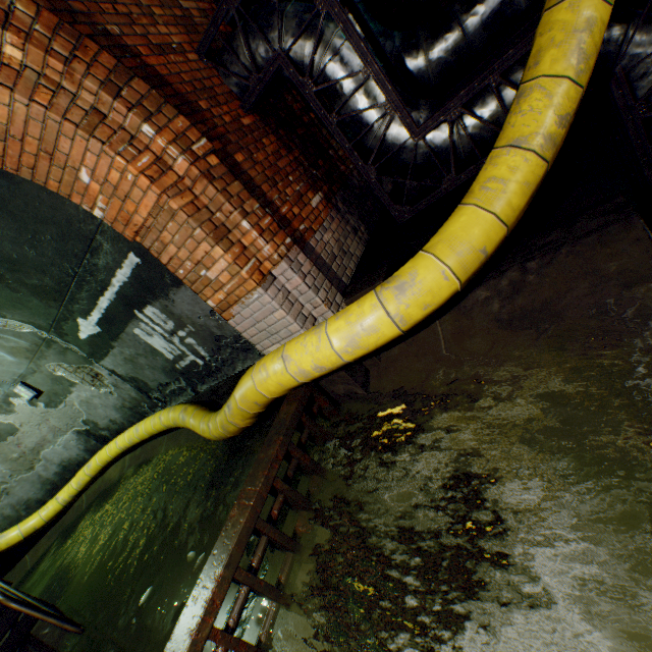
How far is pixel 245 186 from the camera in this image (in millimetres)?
2957

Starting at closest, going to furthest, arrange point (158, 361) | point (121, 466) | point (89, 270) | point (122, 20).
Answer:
point (122, 20), point (89, 270), point (158, 361), point (121, 466)

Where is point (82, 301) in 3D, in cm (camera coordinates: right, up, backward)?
(-372, 38, -498)

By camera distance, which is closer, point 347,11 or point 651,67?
point 651,67

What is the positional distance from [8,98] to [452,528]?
12.4ft

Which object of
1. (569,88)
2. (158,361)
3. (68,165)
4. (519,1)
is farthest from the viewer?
(158,361)

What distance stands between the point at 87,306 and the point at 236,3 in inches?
174

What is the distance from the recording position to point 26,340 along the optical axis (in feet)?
20.2

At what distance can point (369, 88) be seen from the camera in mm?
3201

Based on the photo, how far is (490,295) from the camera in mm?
2648

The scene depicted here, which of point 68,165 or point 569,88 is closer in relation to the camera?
point 569,88

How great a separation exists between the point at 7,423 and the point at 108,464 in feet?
7.82

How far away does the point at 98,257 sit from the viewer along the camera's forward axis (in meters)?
4.16

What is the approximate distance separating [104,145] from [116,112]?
0.94 feet

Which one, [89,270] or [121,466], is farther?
[121,466]

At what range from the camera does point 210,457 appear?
494cm

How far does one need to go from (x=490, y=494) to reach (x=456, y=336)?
1208 mm

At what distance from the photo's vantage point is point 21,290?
4.87m

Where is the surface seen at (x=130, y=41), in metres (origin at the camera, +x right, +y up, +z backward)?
(-1.66, 2.42, -2.77)

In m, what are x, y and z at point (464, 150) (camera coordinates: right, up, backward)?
(1.40, 1.78, -3.30)

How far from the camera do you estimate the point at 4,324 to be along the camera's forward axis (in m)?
5.69

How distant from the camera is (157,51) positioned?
2949 millimetres

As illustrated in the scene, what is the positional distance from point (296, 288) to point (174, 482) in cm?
424
